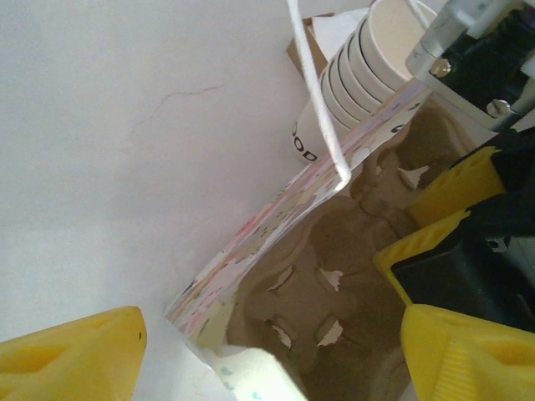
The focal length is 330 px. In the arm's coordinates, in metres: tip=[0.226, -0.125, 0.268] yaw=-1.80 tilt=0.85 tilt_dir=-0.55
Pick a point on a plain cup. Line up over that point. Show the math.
Plain cup: pixel (393, 31)
Spot straight below the gripper: (187, 321)
Offset right in the image ≈ 0.124 m
Offset up in the image ≈ 0.210 m
Image right, in the arm's axes = (cos(yaw), sin(yaw)) = (cos(-1.80), sin(-1.80)) = (-0.227, -0.974)
Image up, in the arm's axes = (-sin(yaw), cos(yaw)) = (0.974, -0.227)
Move = offset right × image right + offset up × image up = 0.124 × (-0.227, -0.974) + 0.210 × (0.974, -0.227) = (0.176, -0.168) m
New position = tip + move = (0.226, -0.125) + (0.176, -0.168) = (0.402, -0.293) m
Distance to move = √(0.176² + (-0.168)²) = 0.243 m
Lined up to begin with (within 0.02 m)? 0.243 ≥ 0.02, so no
